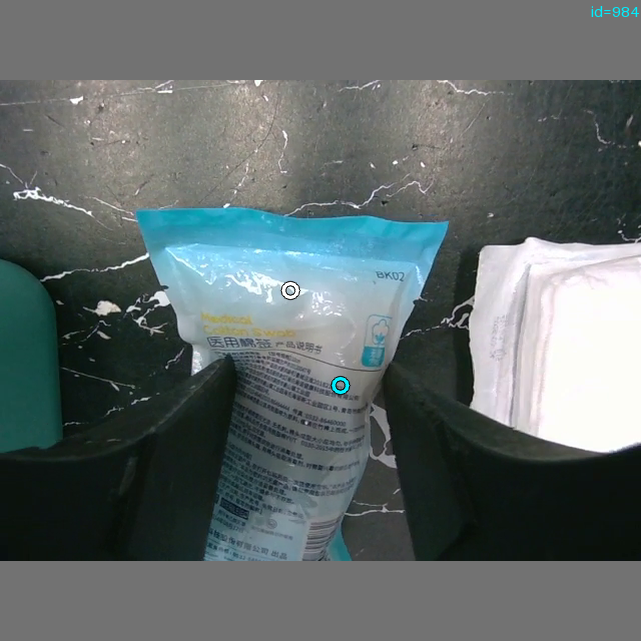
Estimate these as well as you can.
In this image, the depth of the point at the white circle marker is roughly 4.7 inches.
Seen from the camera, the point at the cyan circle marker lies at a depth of 4.9 inches.
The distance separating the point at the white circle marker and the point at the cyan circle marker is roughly 1.3 inches.
